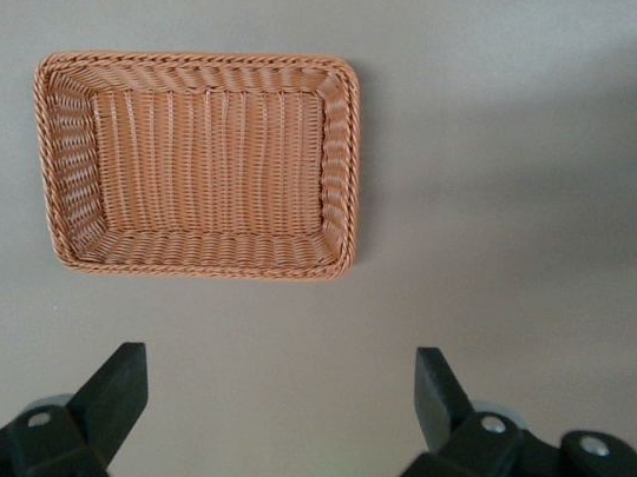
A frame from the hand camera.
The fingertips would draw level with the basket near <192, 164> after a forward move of 16 inches.
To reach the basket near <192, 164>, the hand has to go left.
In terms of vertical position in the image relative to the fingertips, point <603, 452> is further down.
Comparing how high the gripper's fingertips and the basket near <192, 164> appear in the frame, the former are lower.
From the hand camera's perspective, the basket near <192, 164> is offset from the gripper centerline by 3 inches up.
